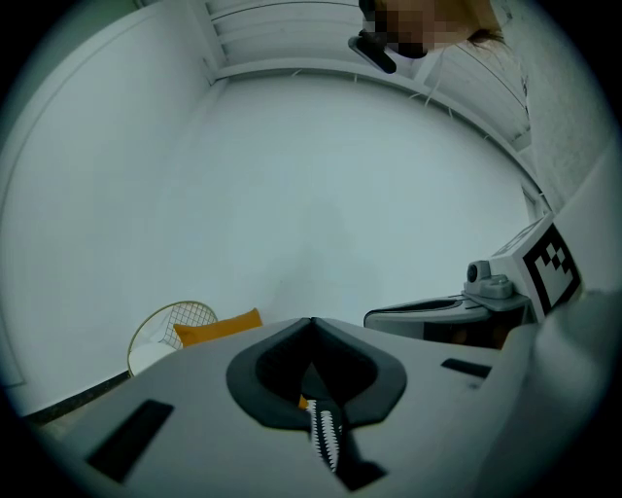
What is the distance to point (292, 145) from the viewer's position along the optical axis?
87.2 centimetres

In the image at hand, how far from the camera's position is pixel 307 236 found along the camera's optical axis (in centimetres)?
78.7

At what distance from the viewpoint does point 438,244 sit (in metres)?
0.801

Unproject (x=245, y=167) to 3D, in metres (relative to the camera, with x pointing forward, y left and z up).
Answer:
(0.842, 0.421, 0.522)

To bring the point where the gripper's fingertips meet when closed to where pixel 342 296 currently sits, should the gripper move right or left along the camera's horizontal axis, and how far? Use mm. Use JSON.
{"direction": "right", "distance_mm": 162}

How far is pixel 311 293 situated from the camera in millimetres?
741

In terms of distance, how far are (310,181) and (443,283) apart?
1.078 m

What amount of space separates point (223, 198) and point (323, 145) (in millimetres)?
742

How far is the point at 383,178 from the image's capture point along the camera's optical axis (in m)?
0.851

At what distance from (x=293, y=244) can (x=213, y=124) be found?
4.179ft

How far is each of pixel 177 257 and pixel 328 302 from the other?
0.963 m

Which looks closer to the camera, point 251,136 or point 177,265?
point 177,265

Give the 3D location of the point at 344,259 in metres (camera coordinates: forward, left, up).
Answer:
(0.772, -0.185, -0.061)

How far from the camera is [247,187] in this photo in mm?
822

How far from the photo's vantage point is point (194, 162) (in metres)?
0.836

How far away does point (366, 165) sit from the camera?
33.86 inches

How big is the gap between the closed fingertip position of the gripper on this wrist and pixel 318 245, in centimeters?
67.5

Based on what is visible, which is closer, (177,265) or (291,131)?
(177,265)

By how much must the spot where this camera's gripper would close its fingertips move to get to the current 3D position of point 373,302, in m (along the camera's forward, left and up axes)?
(0.620, -0.336, -0.240)

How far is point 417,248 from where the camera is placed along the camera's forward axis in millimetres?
792

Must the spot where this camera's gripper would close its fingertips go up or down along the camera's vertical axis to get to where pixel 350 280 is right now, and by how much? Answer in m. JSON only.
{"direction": "down", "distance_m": 0.121}

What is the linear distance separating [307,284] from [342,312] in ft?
0.780

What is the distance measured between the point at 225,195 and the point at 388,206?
100.8cm

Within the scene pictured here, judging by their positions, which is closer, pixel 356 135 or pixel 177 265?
pixel 177 265

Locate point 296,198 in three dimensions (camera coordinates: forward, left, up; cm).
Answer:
(81.8, 7.6, 28.2)
